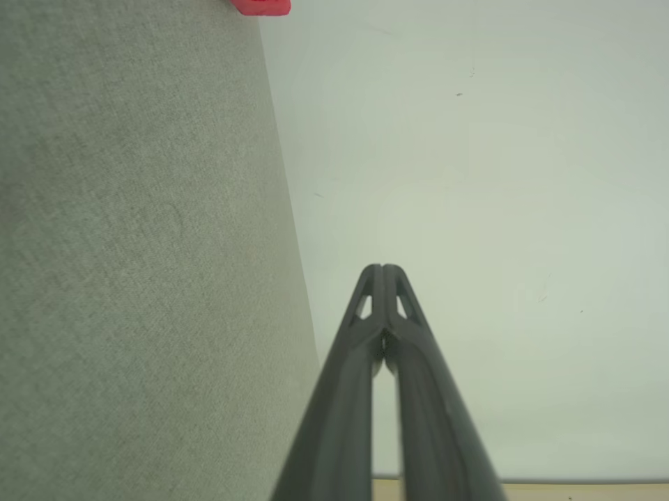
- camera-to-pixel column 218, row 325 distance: 260 mm
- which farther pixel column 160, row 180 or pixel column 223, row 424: pixel column 223, row 424
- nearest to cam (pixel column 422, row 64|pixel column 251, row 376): pixel column 251, row 376
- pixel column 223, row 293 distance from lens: 267 mm
